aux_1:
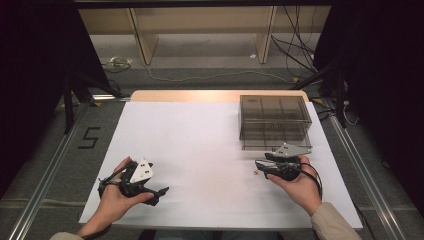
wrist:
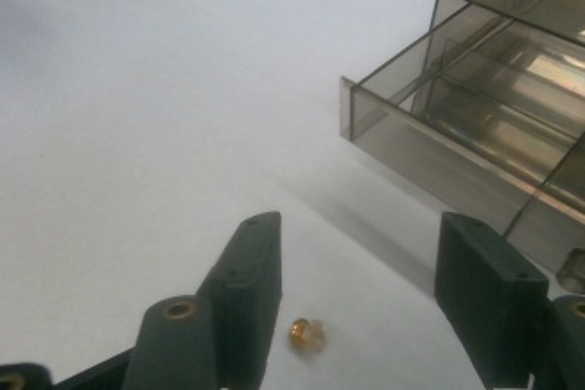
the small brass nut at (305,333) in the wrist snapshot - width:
1.4 cm
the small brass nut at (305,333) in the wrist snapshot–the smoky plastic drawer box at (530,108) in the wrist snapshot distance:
13.7 cm
